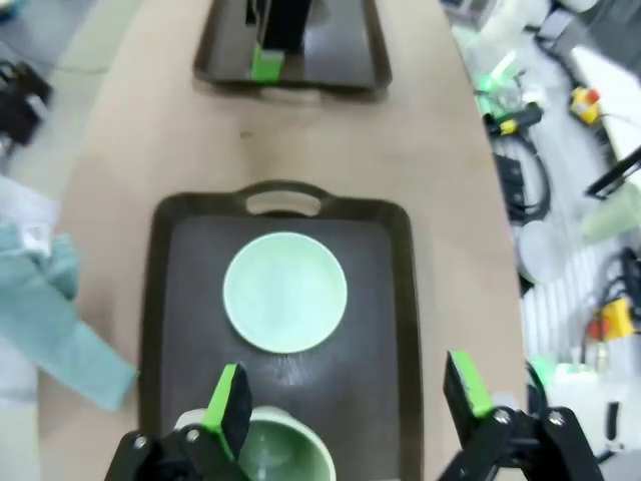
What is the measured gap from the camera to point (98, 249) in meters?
0.375

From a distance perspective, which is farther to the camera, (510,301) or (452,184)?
(452,184)

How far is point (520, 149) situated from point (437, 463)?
65.3 centimetres

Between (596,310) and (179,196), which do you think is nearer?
(179,196)

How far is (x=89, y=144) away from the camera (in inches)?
16.45

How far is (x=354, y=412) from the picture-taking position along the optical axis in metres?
0.352

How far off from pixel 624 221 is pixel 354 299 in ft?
1.931

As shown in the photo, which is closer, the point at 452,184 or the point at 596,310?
the point at 452,184

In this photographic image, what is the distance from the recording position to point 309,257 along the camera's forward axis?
0.348 metres

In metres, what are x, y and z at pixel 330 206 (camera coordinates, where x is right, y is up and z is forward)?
(0.011, 0.044, 0.410)

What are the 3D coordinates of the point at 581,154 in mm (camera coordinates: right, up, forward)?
(664, 232, 736)

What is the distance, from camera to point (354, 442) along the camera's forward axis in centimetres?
34.2

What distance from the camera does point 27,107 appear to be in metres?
1.299

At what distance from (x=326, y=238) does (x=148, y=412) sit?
269 mm

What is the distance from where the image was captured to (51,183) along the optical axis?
4.364 feet

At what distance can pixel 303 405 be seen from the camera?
349 millimetres

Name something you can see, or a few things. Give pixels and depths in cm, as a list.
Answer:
- mint green bowl (285, 293): 33.6 cm
- pale green tumbler (281, 452): 32.6 cm

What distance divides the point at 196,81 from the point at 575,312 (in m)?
0.788
